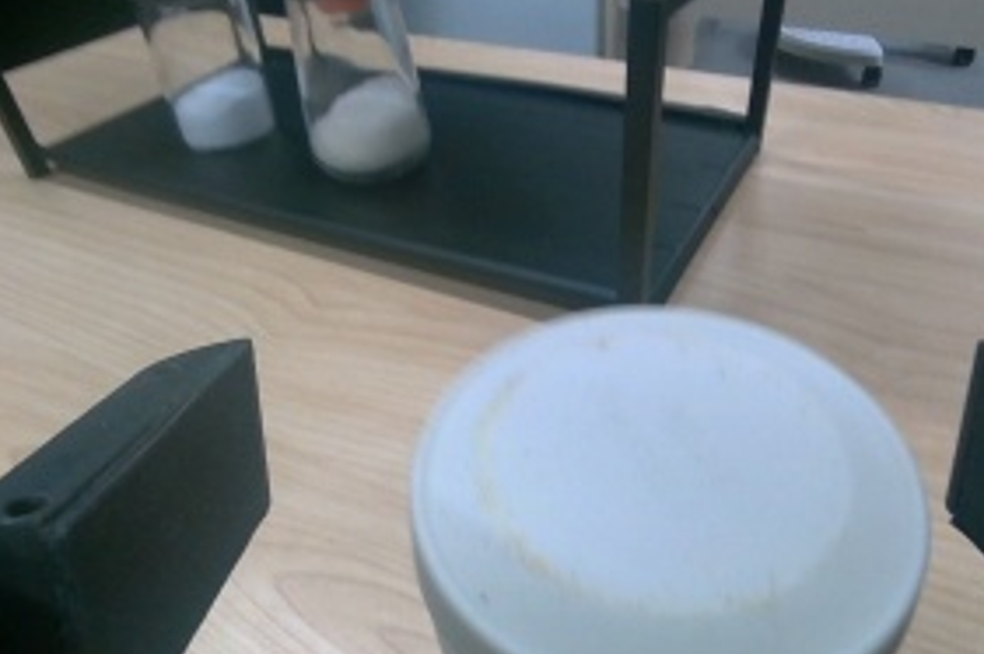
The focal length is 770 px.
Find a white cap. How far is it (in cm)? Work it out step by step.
Pixel: (667, 491)
Edge pixels: (411, 522), (926, 522)
Apparent size = 926 - 411 = 515 px
True size: about 6.1 cm
Depth = focal length * true size / apparent size = 770 * 6.1 / 515 = 9.1 cm
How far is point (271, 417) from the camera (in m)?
0.331
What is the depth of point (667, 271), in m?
0.376
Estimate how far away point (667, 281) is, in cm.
37.6
